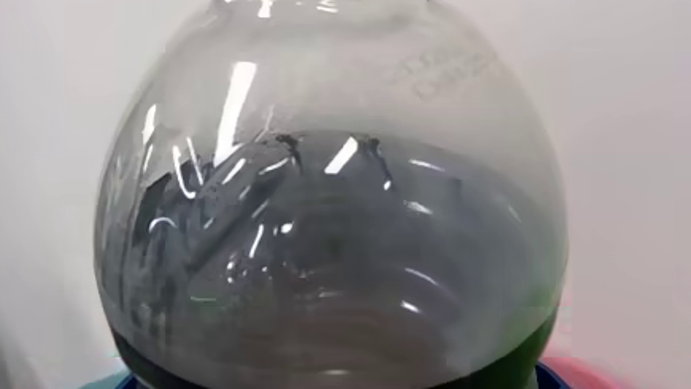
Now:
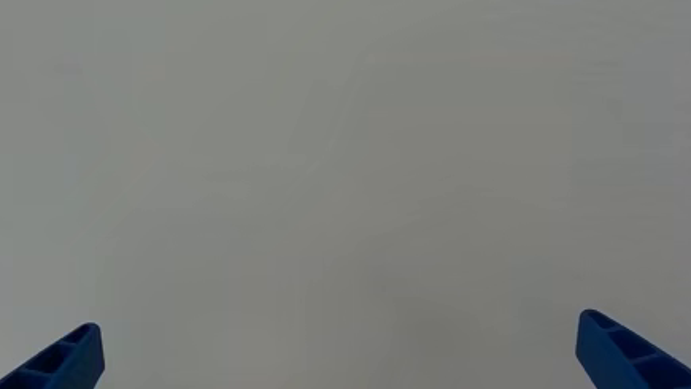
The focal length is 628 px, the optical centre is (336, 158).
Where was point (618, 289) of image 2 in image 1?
[581, 154]
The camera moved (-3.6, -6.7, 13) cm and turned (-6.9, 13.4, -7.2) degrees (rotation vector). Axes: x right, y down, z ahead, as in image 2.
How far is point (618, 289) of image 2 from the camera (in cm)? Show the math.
Match in image 1: (581, 154)
Lens distortion: small
Without the rotation = (581, 154) rotated by (6.9, -13.4, 7.2) degrees = (428, 101)
Parallax in x = 428 − 618 = -190 px
Pixels from centre = 428 − 336 = 92 px
Depth = (focal length × move right − pixels from centre × move ahead) ÷ parallax = (628 × (-3.6) − 92 × 13) ÷ (-190) = (-2260.8 − 1196) ÷ (-190) = -3456.8 ÷ (-190) = 18.2 cm
